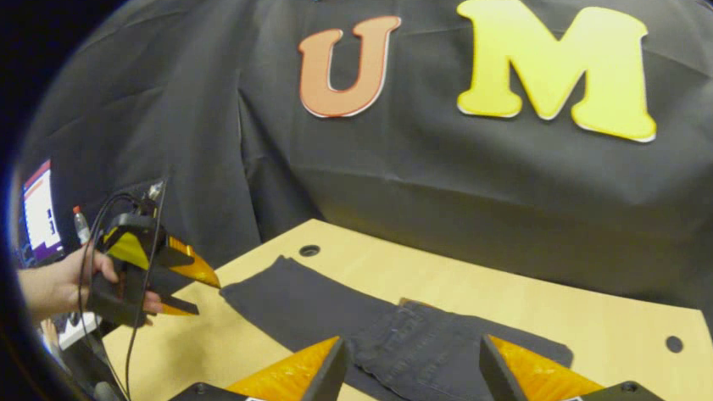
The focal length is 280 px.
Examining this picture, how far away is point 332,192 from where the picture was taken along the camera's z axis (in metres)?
0.785

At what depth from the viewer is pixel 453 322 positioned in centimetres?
33.7

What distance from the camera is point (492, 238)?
50.8 centimetres

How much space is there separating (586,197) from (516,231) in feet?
0.543

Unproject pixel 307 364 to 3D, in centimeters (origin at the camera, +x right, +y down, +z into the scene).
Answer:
(-2.9, 8.9, 11.0)

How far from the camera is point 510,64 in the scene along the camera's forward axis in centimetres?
38.8

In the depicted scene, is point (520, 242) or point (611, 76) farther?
point (520, 242)

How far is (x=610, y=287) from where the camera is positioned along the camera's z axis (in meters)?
0.344

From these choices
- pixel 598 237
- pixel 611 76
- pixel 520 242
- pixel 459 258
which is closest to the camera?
pixel 611 76

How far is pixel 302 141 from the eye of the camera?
81.1cm

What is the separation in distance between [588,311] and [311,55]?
0.996 metres

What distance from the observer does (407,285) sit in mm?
517

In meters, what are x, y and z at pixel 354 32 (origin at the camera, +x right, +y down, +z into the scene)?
(-0.034, -0.501, 0.588)

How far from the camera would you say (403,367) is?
0.908 ft

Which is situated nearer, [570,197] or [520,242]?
[570,197]

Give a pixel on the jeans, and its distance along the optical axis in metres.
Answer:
(412, 343), 0.315 metres

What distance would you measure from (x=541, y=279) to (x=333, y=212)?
1.964 feet

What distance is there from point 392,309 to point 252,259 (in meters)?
0.425
